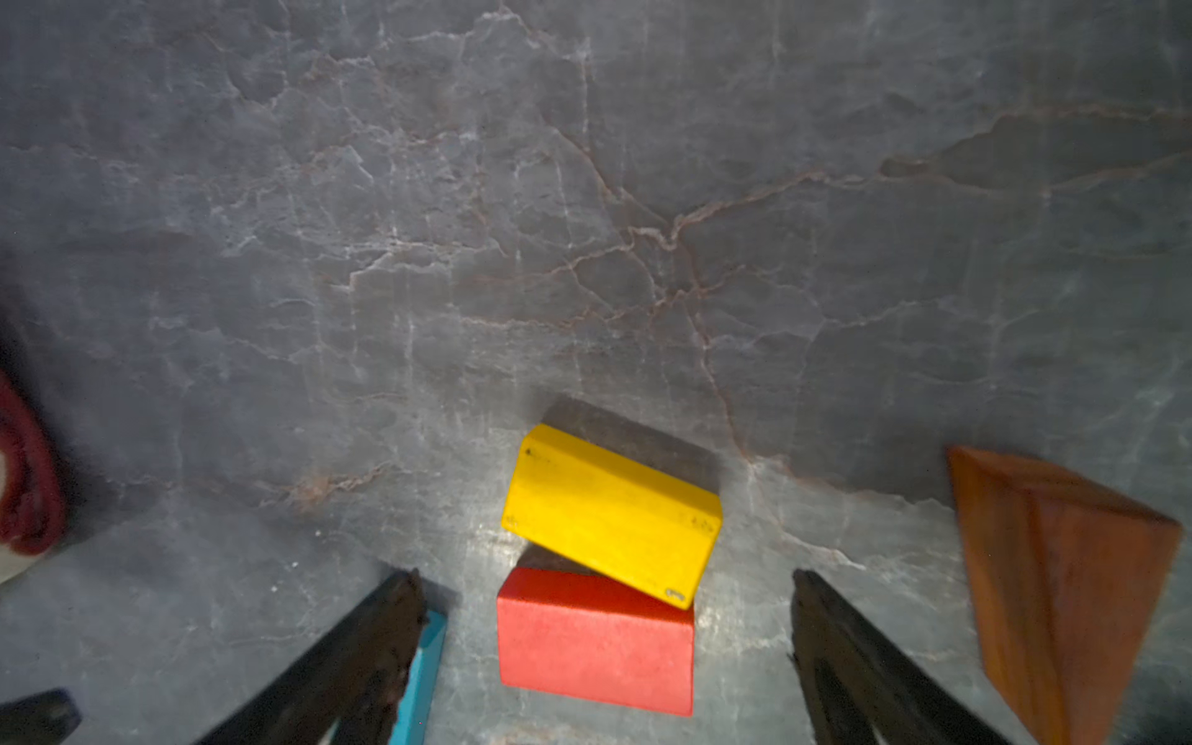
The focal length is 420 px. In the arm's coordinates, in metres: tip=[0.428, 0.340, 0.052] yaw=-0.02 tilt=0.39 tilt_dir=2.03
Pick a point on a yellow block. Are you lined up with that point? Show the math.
Yellow block: at (606, 510)
Spot straight below the gripper: (615, 545)
Error right in the picture ≈ -0.003 m
Error up in the picture ≈ 0.010 m
Picture right, in the arm's axes = (cos(yaw), sin(yaw)) = (cos(-0.02), sin(-0.02)) = (1.000, -0.020)
Picture up, in the arm's axes = (-sin(yaw), cos(yaw)) = (0.020, 1.000)
Move = error right · picture right + error up · picture up = -0.003 · (1.000, -0.020) + 0.010 · (0.020, 1.000) = (-0.003, 0.010) m
New position = tip + move = (0.428, 0.340) + (-0.003, 0.010) = (0.425, 0.350) m
Length of the move = √((-0.003)² + 0.010²) = 0.010 m
Lined up (within 0.02 m)? 0.010 < 0.02, so yes
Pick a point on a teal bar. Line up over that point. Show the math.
Teal bar: at (424, 694)
Spot straight below the gripper: (615, 545)
Error right in the picture ≈ -0.069 m
Error up in the picture ≈ -0.063 m
Picture right, in the arm's axes = (cos(yaw), sin(yaw)) = (cos(-0.02), sin(-0.02)) = (1.000, -0.020)
Picture up, in the arm's axes = (-sin(yaw), cos(yaw)) = (0.020, 1.000)
Move = error right · picture right + error up · picture up = -0.069 · (1.000, -0.020) + (-0.063) · (0.020, 1.000) = (-0.070, -0.062) m
New position = tip + move = (0.428, 0.340) + (-0.070, -0.062) = (0.358, 0.278) m
Length of the move = √((-0.070)² + (-0.062)²) = 0.094 m
Lined up already (within 0.02 m)? 0.094 ≥ 0.02, so no
